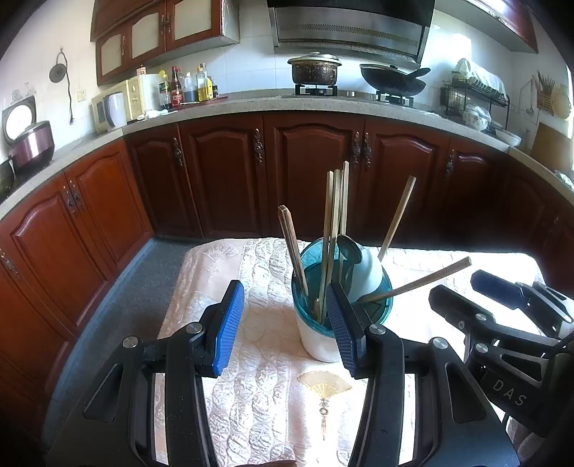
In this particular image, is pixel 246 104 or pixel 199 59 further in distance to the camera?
pixel 199 59

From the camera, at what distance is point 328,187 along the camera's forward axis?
10.02 inches

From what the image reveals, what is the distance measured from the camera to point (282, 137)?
822mm

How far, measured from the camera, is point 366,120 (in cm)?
72.0

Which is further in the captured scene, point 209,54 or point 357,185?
point 209,54

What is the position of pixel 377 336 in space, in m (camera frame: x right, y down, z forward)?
(0.035, 0.037, 0.071)

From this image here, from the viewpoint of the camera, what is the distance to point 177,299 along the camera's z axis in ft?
1.170

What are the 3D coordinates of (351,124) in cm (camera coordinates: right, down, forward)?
(25.7, -42.2, 74.3)

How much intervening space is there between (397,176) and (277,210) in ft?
1.874

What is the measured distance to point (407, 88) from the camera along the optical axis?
0.717 meters

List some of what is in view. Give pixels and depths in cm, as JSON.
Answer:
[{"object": "pot", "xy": [315, 69], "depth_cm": 75.8}, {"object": "cloth-covered table", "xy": [258, 402], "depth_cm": 22.3}, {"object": "wok", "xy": [393, 80], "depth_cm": 71.3}, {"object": "spoon", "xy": [350, 247], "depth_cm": 25.2}, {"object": "small fan-shaped ornament", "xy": [325, 386], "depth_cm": 24.2}, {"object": "white utensil holder", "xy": [316, 341], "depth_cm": 23.3}]

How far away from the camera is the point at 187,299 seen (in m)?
0.339

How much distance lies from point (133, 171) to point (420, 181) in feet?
4.796

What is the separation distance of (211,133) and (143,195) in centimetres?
60.3

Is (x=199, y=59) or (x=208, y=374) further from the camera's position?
(x=199, y=59)

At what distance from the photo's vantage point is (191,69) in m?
0.964

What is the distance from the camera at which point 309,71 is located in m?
0.768

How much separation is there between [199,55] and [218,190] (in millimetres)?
1006
